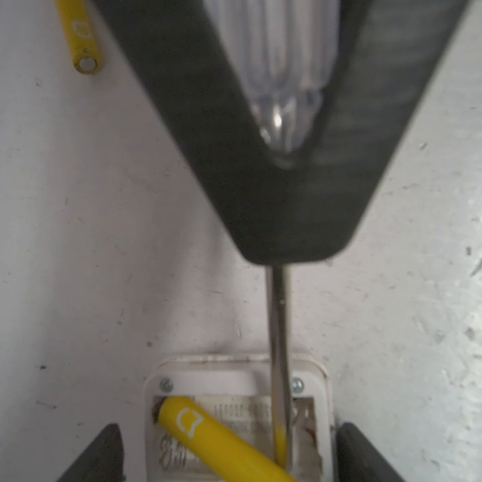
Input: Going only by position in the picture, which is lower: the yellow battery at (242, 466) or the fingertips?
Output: In the picture, the yellow battery at (242, 466) appears lower than the fingertips.
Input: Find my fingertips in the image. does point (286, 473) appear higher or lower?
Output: In the image, point (286, 473) appears lower than the fingertips.
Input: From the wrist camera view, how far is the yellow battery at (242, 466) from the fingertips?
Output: It's 0.009 m.
